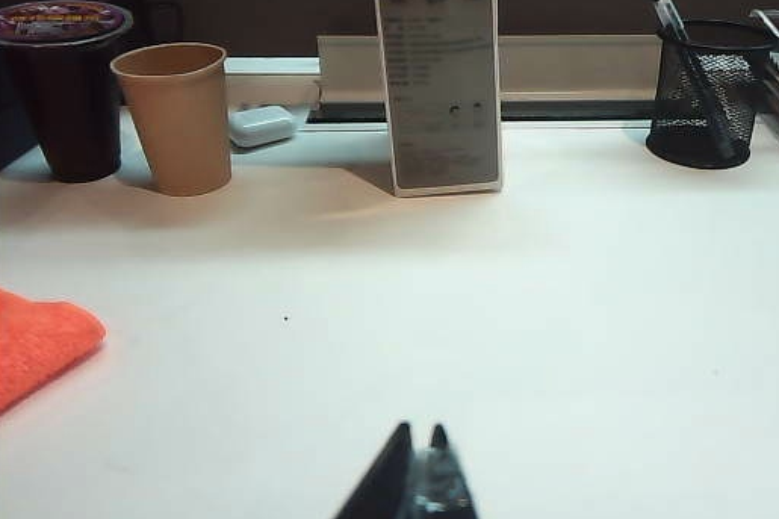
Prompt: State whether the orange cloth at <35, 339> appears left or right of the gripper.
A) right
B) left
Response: B

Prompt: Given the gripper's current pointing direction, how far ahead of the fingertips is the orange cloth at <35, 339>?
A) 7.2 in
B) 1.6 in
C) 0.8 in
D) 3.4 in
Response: A

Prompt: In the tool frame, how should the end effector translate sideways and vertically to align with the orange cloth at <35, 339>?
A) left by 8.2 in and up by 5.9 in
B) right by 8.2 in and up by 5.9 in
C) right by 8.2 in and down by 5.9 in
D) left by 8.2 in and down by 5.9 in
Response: D

